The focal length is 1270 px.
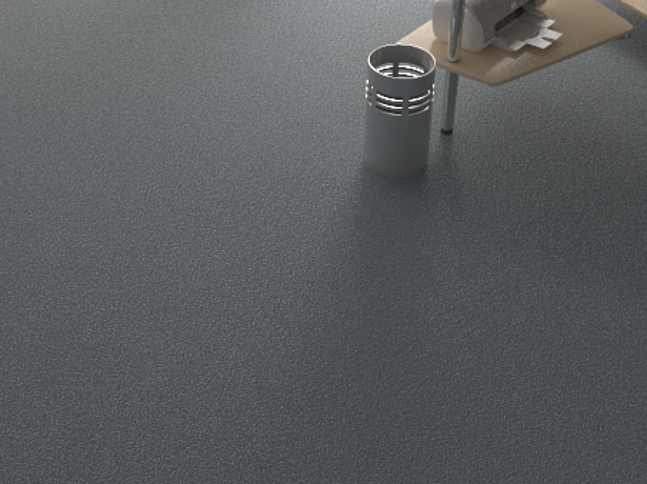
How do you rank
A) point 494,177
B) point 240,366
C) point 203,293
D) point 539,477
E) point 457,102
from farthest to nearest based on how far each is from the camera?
point 457,102 > point 494,177 > point 203,293 > point 240,366 > point 539,477

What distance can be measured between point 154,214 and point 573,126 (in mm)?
1446

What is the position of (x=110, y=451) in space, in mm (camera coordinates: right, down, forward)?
(-505, 498, 3088)

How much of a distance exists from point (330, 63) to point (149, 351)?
5.12 feet

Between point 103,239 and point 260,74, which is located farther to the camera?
point 260,74

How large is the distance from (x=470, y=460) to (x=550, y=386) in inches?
13.4

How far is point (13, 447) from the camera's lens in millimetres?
3094

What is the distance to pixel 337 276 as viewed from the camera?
3603 millimetres

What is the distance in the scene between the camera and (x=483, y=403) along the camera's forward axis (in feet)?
10.6

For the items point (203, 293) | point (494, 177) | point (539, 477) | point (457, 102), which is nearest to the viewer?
point (539, 477)

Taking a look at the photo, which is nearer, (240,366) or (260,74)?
(240,366)

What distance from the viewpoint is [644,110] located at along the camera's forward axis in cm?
432

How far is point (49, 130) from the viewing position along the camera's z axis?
4.14 m

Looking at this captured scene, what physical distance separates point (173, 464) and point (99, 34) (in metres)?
2.09

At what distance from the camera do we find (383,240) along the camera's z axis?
3734 millimetres

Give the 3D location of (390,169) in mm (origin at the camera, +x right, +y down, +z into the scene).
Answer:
(211, -229, 3957)

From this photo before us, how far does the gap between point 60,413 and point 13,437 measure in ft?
0.41

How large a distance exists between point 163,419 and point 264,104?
1.45 m

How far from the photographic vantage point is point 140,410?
3.19 m

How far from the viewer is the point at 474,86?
14.5ft

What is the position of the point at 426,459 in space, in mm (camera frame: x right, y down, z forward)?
(249, 521, 3083)

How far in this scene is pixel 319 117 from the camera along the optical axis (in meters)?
4.24

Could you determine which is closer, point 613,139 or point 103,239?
point 103,239
